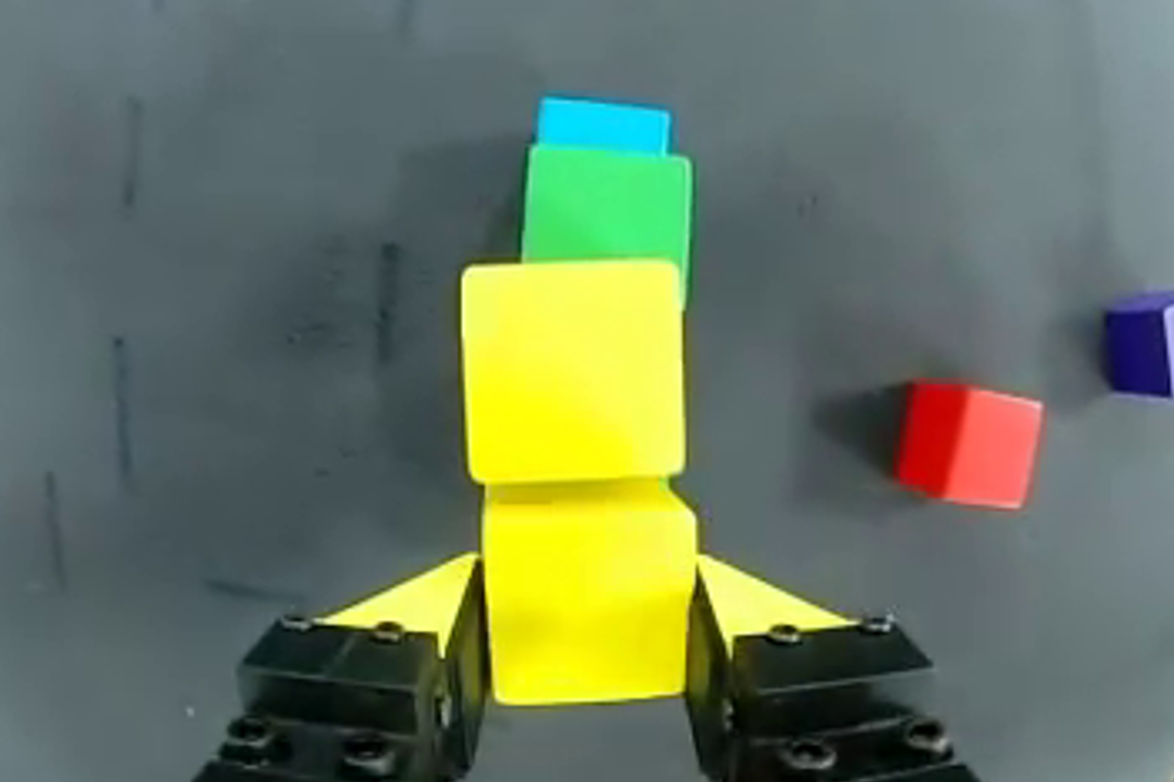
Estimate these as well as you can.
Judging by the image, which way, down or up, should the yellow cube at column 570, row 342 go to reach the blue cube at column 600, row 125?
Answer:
up
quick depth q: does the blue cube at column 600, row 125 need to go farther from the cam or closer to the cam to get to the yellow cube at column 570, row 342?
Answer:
closer
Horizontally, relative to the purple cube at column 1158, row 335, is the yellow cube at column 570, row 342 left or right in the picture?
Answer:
left
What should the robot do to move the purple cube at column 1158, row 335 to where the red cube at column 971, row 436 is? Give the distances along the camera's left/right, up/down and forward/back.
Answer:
left 8.4 cm; down 2.4 cm; back 1.0 cm
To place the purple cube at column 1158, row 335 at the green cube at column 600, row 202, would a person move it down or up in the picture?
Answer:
up
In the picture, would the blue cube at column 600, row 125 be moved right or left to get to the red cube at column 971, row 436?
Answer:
right
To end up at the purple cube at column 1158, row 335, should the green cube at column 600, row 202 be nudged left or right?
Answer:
right
